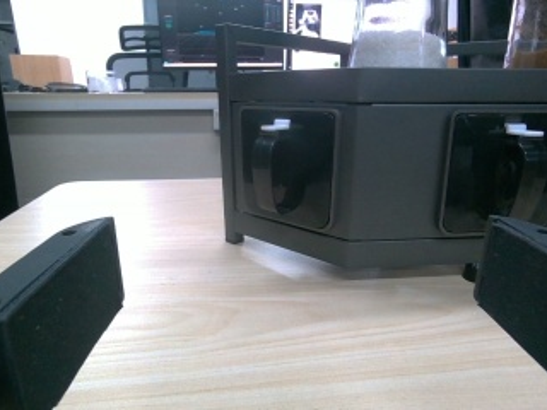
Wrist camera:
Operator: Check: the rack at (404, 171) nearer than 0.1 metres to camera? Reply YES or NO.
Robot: NO
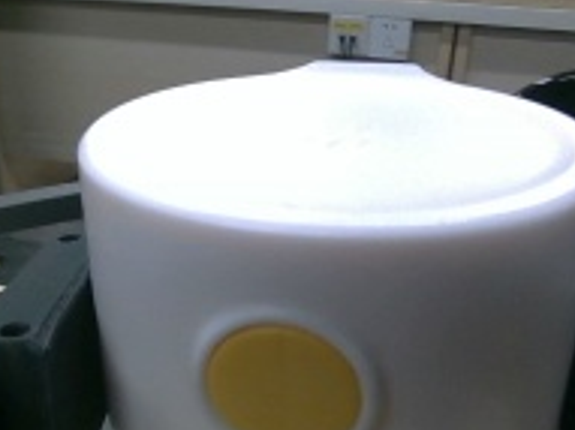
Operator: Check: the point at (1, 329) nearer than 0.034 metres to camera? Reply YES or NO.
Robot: NO
